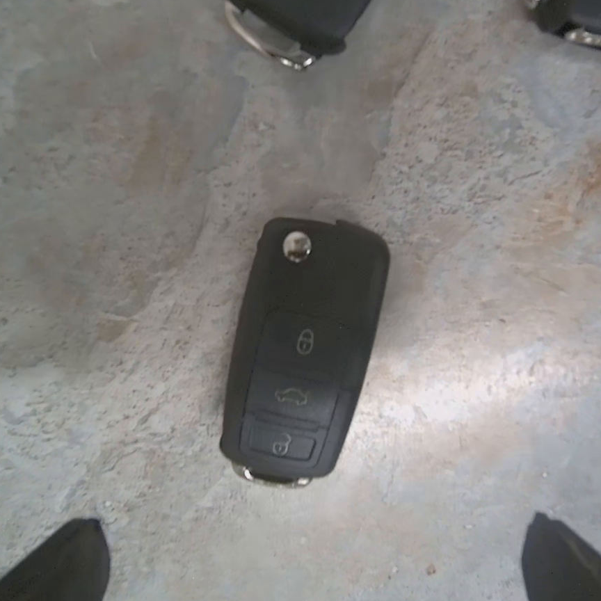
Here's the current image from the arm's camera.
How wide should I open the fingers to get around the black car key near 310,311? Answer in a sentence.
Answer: The black car key near 310,311 is roughly 31 millimeters across.
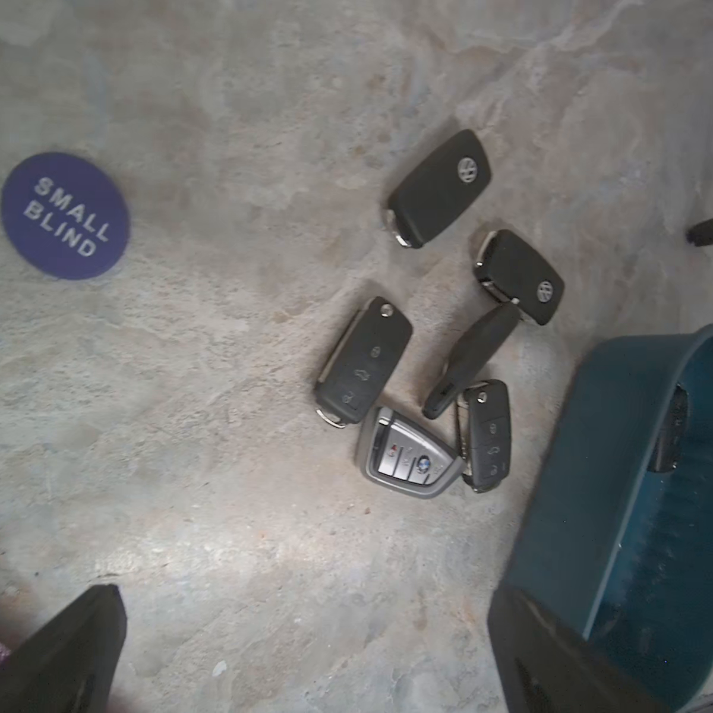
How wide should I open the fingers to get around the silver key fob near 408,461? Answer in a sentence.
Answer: The silver key fob near 408,461 is roughly 37 millimeters across.
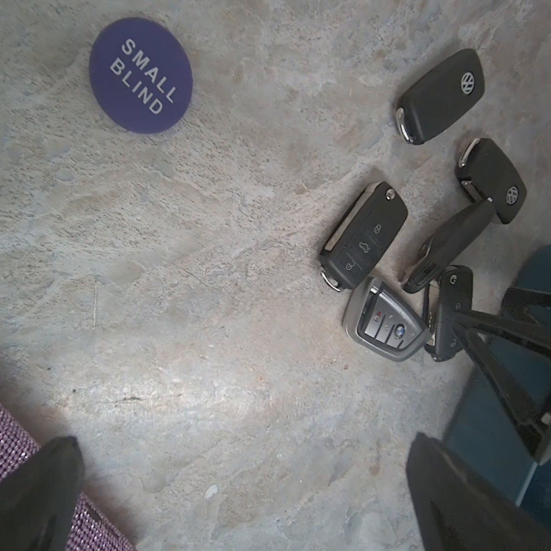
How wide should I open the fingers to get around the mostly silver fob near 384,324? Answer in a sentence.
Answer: The mostly silver fob near 384,324 is roughly 39 millimeters across.
